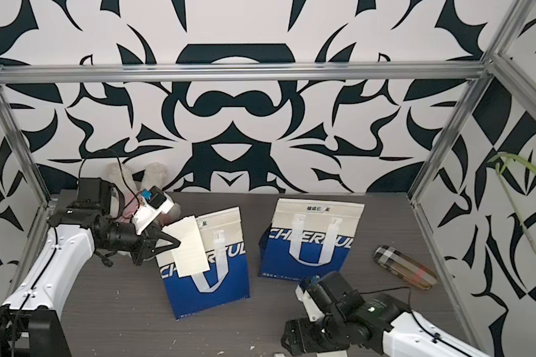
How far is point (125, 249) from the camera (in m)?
0.754
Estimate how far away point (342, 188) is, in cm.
126.2
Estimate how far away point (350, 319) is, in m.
0.606
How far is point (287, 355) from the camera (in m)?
0.904
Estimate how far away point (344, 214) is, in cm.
87.2
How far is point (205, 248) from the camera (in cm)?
83.7
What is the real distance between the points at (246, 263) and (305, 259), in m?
0.149
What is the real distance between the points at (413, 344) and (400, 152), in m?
0.795
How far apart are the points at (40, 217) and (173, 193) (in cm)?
43.0
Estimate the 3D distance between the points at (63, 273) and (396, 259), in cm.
85.2
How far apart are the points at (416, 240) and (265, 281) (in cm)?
47.8
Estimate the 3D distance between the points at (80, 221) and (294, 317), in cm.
58.0
